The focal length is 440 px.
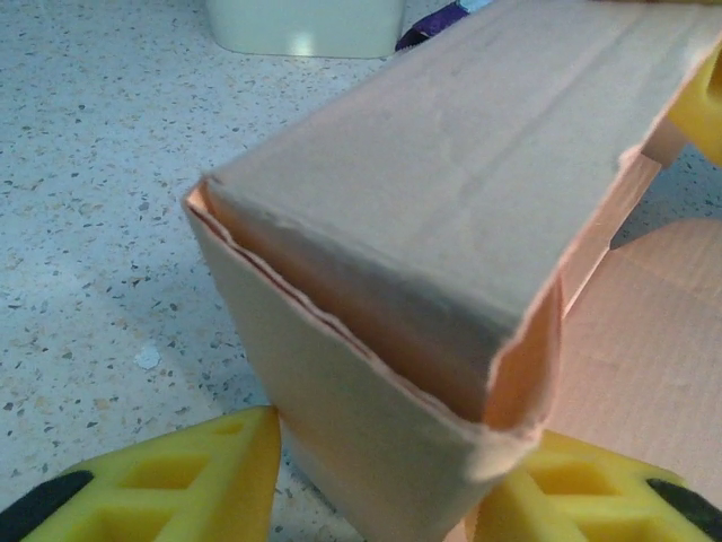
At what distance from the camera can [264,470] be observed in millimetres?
79

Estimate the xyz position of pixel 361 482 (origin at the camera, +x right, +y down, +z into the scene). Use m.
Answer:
(0.000, 0.041, 0.085)

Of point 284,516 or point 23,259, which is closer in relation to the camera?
point 284,516

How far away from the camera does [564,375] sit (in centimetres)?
14.9

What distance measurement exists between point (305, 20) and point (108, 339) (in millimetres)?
201

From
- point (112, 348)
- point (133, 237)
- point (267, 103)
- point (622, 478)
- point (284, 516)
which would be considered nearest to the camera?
point (622, 478)

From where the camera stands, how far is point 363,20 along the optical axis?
25.1 centimetres

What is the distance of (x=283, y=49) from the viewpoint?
261 mm

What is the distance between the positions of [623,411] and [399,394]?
125 mm

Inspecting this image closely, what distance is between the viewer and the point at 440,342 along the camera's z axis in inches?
1.82

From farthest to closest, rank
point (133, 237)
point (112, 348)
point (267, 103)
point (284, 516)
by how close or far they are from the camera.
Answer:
1. point (267, 103)
2. point (133, 237)
3. point (112, 348)
4. point (284, 516)

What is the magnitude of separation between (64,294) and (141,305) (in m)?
0.028

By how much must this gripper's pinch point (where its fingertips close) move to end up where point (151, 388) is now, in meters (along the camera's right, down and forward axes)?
(-0.067, 0.003, 0.043)

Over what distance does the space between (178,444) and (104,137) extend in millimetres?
189

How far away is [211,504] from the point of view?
57 millimetres

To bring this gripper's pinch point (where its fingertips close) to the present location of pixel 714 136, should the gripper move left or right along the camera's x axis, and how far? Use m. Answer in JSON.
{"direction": "right", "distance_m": 0.061}

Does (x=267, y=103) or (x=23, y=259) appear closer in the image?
(x=23, y=259)

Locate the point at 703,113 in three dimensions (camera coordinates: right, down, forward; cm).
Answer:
(6.0, -2.7, 7.6)

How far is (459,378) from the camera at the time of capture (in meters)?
0.047

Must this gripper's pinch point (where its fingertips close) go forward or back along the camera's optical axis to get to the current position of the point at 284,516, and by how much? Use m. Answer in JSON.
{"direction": "forward", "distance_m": 0.025}

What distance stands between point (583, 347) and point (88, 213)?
0.653 ft

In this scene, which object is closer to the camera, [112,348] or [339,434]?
[339,434]

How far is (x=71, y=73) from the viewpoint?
23.8cm

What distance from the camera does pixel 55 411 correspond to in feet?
0.427

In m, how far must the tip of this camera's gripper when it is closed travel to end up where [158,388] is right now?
0.078

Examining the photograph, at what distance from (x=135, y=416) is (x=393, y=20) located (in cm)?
24.5

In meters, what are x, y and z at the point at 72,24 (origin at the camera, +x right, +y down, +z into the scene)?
(-0.180, -0.154, 0.271)
